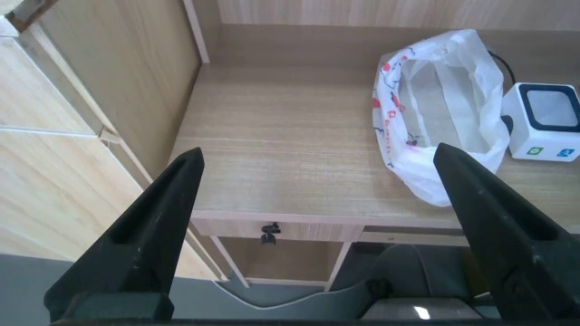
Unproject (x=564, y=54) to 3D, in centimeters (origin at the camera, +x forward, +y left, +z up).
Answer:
(64.4, -58.5, 24.9)

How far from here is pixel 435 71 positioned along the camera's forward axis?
23.24 inches

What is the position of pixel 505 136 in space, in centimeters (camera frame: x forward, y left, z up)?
(44.7, -31.9, 5.1)

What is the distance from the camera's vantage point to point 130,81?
1.332 ft

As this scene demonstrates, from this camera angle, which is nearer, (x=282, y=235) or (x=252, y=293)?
(x=282, y=235)

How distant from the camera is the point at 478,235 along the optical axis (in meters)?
0.101

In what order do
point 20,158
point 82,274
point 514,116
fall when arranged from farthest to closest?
point 514,116 → point 20,158 → point 82,274

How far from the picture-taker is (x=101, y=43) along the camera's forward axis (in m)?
0.344

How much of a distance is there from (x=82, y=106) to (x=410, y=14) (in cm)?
65.8

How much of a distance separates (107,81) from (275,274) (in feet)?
2.543

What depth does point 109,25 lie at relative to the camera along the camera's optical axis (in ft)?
1.159

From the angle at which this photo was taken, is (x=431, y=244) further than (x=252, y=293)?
No

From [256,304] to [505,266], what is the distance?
3.435 feet

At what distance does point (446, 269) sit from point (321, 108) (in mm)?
878

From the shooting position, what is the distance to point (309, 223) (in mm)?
489

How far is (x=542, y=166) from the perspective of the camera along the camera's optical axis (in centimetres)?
48.3

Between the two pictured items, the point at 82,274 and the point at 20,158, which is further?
the point at 20,158

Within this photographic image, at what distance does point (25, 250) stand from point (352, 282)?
1.171m

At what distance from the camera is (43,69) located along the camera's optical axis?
284mm

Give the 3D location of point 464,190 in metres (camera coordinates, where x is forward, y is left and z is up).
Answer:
(0.110, -0.063, -0.008)

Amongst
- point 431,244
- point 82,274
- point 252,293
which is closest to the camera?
point 82,274

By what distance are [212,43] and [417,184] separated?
1.608ft

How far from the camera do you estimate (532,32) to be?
0.687 metres
